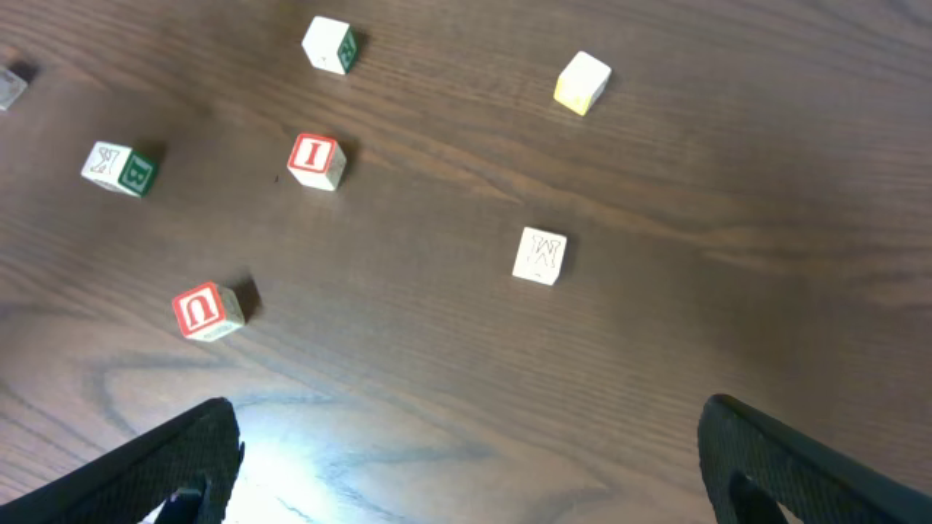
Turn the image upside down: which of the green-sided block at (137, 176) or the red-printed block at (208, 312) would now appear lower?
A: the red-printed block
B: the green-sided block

B: the green-sided block

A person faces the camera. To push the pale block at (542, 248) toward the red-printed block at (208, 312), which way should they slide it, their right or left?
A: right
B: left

A: right

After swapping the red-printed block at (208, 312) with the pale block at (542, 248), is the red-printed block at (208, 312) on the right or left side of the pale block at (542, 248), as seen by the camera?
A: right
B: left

A: right

